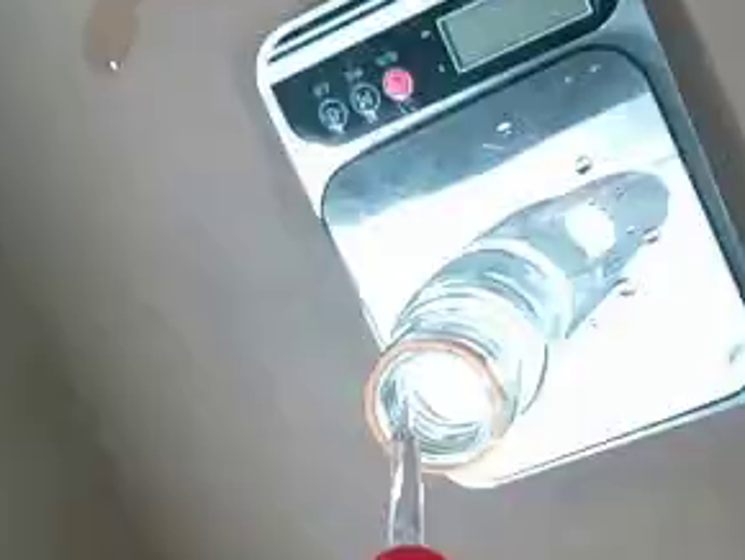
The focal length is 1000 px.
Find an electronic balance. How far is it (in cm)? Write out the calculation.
Position in the image: (527, 16)
Edges: (348, 271), (692, 128)
Apparent span = √((692 − 348)² + (271 − 128)²) = 373 px
Physical span ≈ 14.1 cm
Distance = focal length × physical span / apparent span = 1000 × 14.1 / 373 = 37.8 cm
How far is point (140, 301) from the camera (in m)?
0.451
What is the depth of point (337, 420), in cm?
44.9
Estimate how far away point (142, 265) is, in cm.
44.6
